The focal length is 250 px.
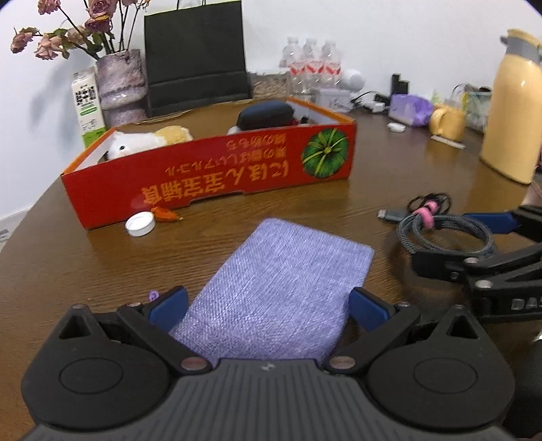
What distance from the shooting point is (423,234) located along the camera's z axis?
0.210 meters

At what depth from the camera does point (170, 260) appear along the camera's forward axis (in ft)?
0.647

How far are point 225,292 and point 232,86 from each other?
571mm

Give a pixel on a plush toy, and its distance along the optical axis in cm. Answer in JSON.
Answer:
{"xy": [142, 142], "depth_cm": 29.2}

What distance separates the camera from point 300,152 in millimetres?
257

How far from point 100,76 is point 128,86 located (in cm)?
9.3

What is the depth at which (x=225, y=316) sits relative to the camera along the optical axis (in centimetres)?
14.8

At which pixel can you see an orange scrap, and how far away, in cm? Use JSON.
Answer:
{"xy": [164, 213], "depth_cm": 23.4}

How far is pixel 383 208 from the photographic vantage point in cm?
24.6

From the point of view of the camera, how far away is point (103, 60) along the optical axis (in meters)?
0.422

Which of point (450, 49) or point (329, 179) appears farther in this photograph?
point (450, 49)

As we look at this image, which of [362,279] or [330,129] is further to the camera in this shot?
[330,129]

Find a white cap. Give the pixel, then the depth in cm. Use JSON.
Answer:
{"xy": [139, 223], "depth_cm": 22.6}

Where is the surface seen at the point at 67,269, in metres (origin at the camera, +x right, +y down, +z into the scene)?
(-0.198, 0.042, 0.188)

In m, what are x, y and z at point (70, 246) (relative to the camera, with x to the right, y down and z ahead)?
(-0.219, 0.022, 0.216)

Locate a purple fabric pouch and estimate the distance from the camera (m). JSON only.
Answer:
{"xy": [280, 288], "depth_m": 0.165}

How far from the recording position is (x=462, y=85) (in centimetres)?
79.9

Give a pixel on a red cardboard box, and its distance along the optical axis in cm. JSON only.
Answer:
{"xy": [210, 176], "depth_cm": 24.5}

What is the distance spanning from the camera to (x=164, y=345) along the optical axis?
2.61 inches

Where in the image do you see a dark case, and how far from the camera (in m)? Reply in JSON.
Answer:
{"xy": [266, 113], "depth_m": 0.276}

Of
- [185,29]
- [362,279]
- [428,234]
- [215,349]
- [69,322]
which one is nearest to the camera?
[69,322]

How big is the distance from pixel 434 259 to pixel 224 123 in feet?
1.329

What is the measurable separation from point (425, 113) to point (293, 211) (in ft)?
1.917
